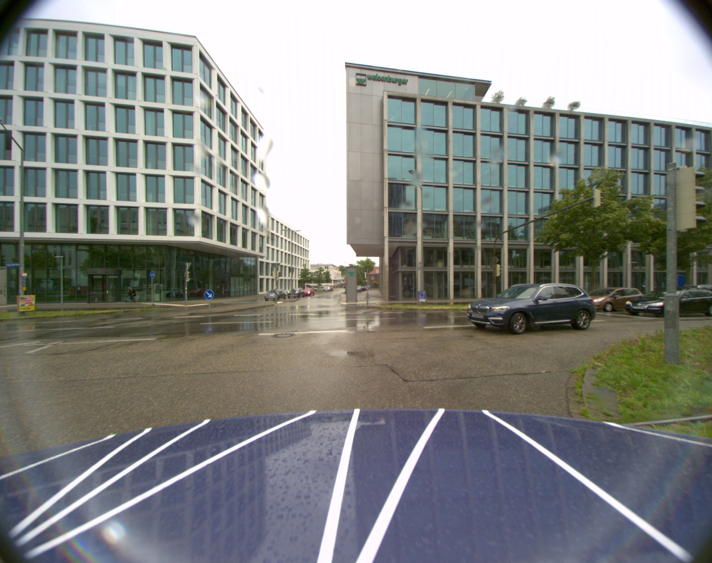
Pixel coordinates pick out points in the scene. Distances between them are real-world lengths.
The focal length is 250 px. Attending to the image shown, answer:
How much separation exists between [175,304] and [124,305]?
4.18 metres

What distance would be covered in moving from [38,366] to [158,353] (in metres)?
2.10

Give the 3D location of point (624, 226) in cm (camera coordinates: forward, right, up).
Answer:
(1802, 1927, 417)

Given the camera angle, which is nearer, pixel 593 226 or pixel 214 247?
pixel 593 226

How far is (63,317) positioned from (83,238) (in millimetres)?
15254

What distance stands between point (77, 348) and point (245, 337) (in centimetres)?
438

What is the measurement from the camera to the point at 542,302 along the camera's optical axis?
8.58 meters

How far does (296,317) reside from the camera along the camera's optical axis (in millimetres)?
14253

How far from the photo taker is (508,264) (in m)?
31.7

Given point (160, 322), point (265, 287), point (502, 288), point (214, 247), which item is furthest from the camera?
point (265, 287)

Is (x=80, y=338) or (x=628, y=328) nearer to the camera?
(x=80, y=338)

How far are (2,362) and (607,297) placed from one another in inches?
1101

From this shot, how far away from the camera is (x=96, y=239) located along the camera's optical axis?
24909mm

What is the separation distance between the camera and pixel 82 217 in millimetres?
24714

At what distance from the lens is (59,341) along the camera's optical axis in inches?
315

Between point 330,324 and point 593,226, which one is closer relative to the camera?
point 330,324

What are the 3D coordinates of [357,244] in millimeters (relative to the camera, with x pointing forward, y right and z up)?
(30902, 13, 4864)

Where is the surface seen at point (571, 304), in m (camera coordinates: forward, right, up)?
(8.71, 7.45, -0.69)

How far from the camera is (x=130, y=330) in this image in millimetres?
10042

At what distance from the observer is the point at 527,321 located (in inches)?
322

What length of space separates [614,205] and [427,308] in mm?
16064

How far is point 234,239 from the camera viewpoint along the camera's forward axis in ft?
110

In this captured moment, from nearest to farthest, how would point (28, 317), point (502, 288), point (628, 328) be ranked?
point (628, 328) → point (28, 317) → point (502, 288)
